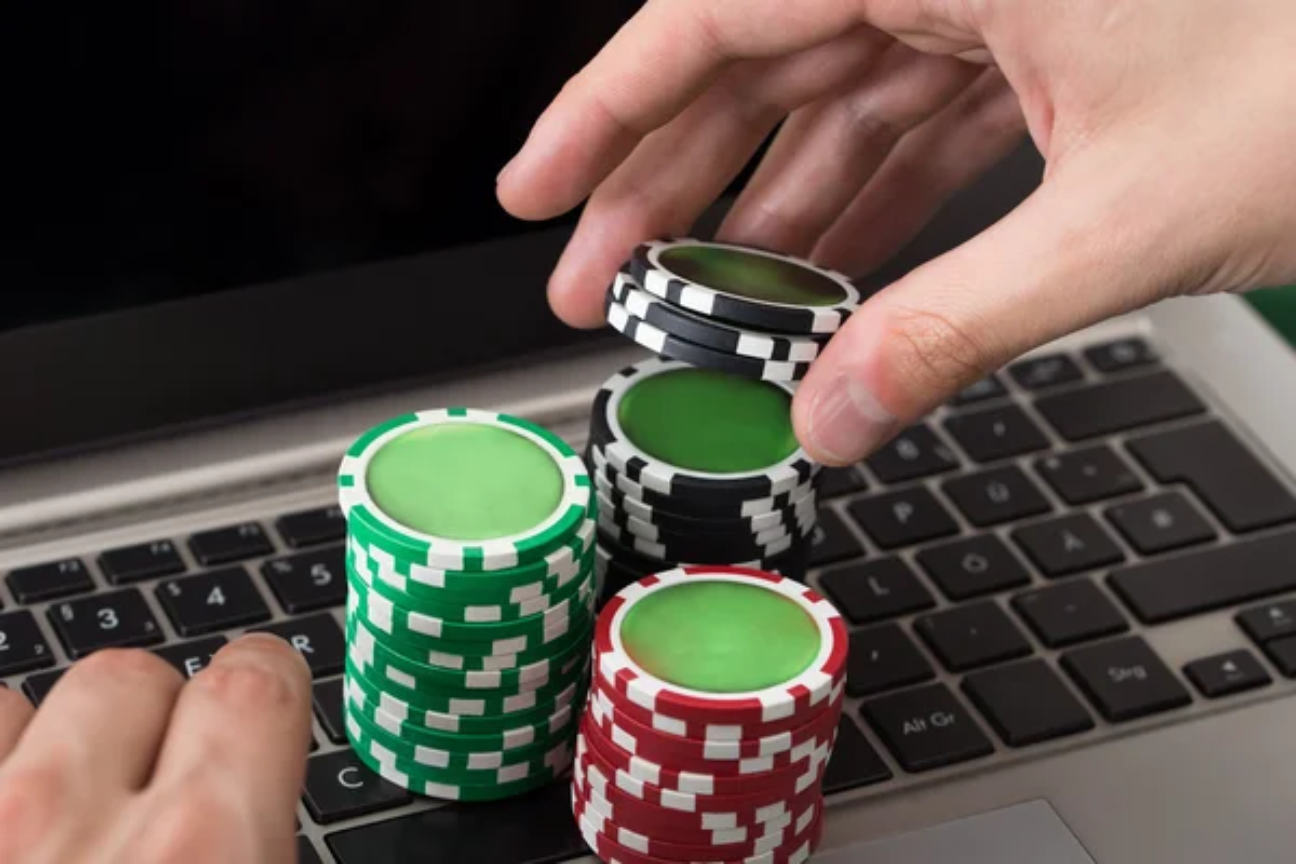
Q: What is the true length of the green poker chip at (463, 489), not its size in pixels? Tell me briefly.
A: It comes to about 4.1 cm.
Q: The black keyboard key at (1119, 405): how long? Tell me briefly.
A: Best guess, 3.2 cm.
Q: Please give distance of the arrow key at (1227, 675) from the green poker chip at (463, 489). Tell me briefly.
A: The distance is about 14.5 cm.
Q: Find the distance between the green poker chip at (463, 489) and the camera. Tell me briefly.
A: Depth: 50.9 cm.
